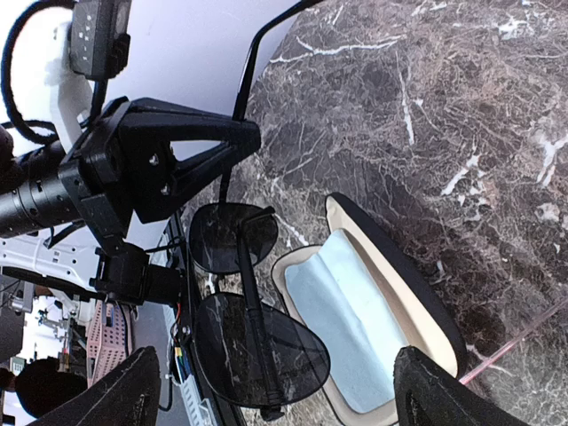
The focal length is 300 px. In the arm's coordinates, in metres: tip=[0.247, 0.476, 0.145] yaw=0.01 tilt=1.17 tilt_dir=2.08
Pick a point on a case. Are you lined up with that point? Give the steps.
Case: at (437, 336)
Going straight down, the gripper lands at: (325, 366)
Offset right in the image ≈ 0.025 m
Offset up in the image ≈ 0.008 m
Image right, in the arm's axes = (cos(yaw), sin(yaw)) = (cos(0.01), sin(0.01)) = (1.000, 0.010)
Image up, in the arm's axes = (-sin(yaw), cos(yaw)) = (-0.010, 1.000)
Move = offset right · image right + offset up · image up = 0.025 · (1.000, 0.010) + 0.008 · (-0.010, 1.000) = (0.025, 0.008) m
New position = tip + move = (0.247, 0.476) + (0.025, 0.008) = (0.272, 0.484) m
Length of the move = √(0.025² + 0.008²) = 0.026 m
Lined up (within 0.02 m)? 0.026 ≥ 0.02, so no
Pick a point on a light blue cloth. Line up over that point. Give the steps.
Light blue cloth: at (340, 302)
Going straight down, the gripper lands at: (325, 366)
Offset right in the image ≈ -0.062 m, after correcting for the viewing angle (in raw pixels, the point is right of the landing spot)
Offset up in the image ≈ 0.048 m
Image right, in the arm's axes = (cos(yaw), sin(yaw)) = (cos(0.01), sin(0.01)) = (1.000, 0.010)
Image up, in the arm's axes = (-sin(yaw), cos(yaw)) = (-0.010, 1.000)
Move = offset right · image right + offset up · image up = -0.062 · (1.000, 0.010) + 0.048 · (-0.010, 1.000) = (-0.062, 0.047) m
New position = tip + move = (0.247, 0.476) + (-0.062, 0.047) = (0.185, 0.523) m
Length of the move = √((-0.062)² + 0.047²) = 0.078 m
Lined up to begin with (within 0.02 m)? 0.078 ≥ 0.02, so no
